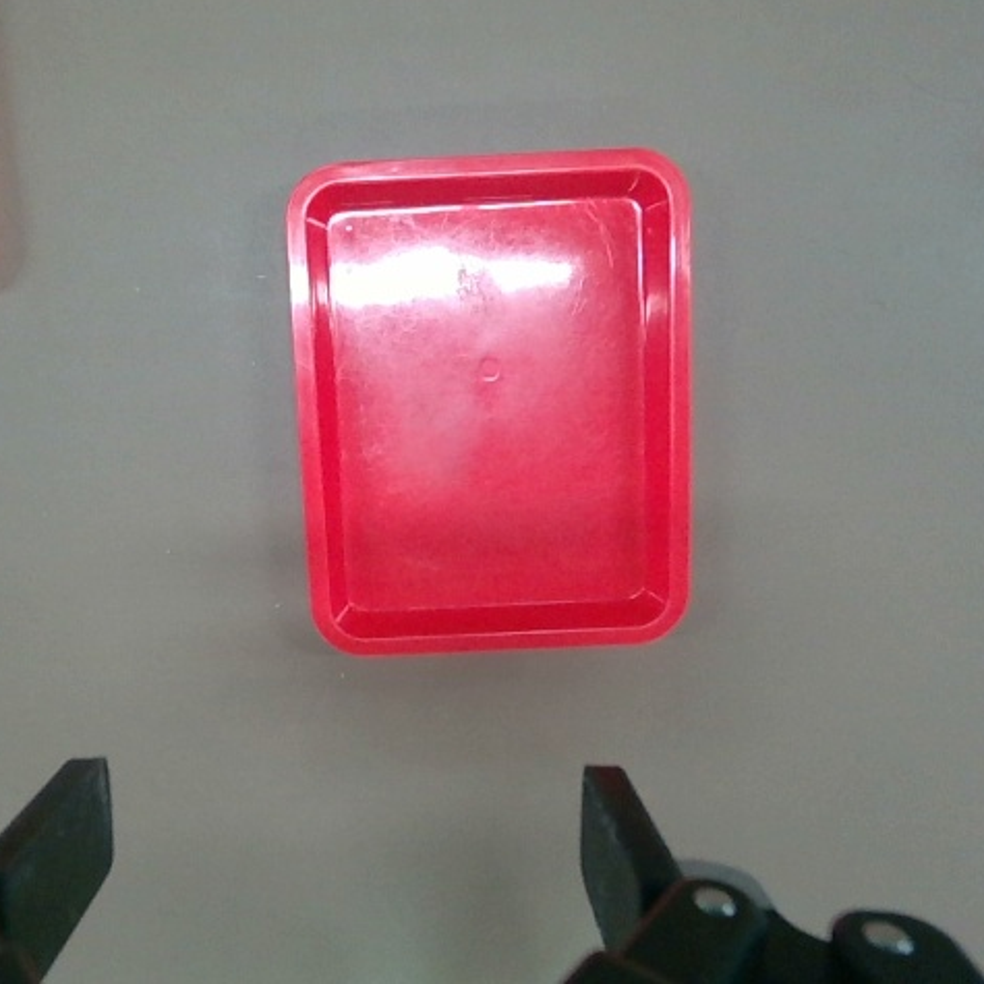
### how far in front of the tool tip is the tray at (492, 309), along the approach
Answer in inches.
Roughly 16 inches.

### How far do the fingertips need to slide left or right to match up with the tray at (492, 309) (inches)?
Right by 3 inches.

